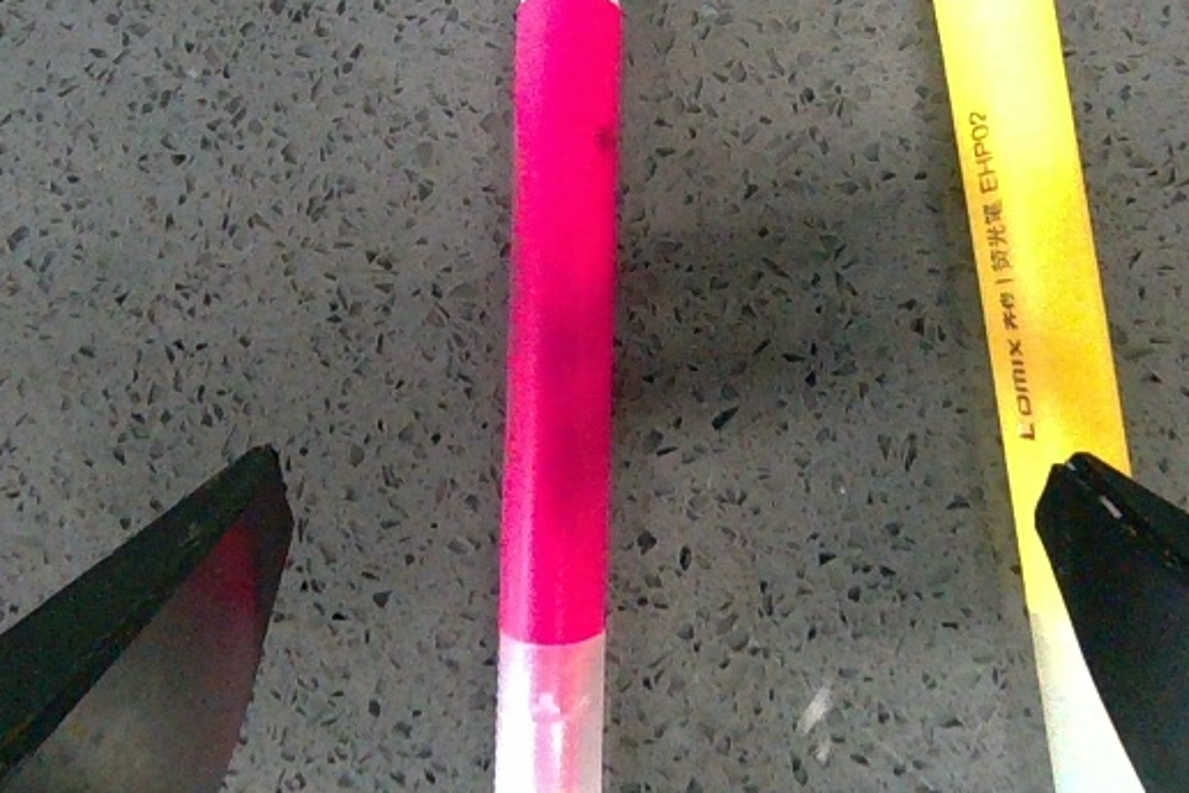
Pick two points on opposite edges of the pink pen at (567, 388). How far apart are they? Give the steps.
Actual size ~ 1.4 cm
Opposite edges: (510, 387), (609, 390)
Size in pixels = sqrt((609 - 510)**2 + (390 - 387)**2) = 99 px
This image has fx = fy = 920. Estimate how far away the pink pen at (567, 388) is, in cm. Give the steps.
Distance from the camera = focal length * actual size / size in pixels = 920 * 1.4 / 99 = 13.0 cm
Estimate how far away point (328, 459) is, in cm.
14.1
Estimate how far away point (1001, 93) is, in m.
0.122
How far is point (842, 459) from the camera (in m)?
0.130
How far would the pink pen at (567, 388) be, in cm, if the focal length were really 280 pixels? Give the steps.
Distance from the camera = focal length * actual size / size in pixels = 280 * 1.4 / 99 = 4.0 cm
